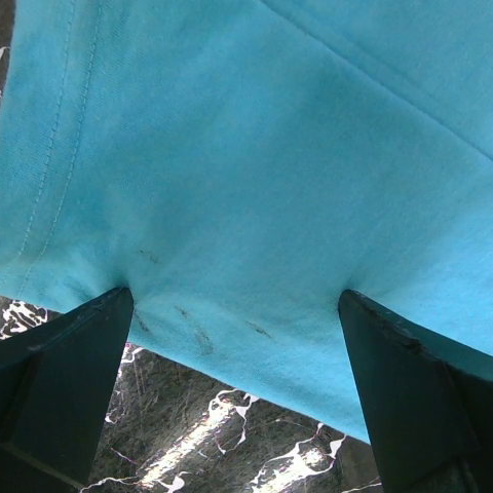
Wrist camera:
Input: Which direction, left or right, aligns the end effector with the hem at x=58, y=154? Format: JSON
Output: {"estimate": "left"}
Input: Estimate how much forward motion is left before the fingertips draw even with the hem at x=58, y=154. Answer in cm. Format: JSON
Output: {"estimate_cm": 2}
